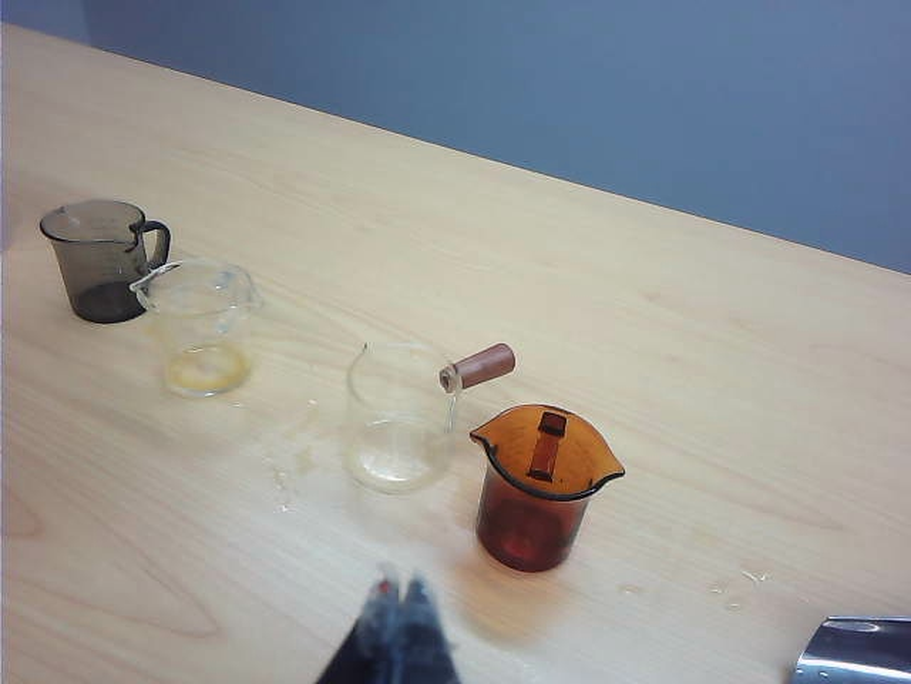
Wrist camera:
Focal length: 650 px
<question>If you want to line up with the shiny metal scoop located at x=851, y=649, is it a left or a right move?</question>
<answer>right</answer>
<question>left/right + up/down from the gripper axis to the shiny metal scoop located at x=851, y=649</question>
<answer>6.8 inches to the right, then 6.9 inches down</answer>
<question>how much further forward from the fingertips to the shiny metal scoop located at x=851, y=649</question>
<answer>4.2 inches</answer>
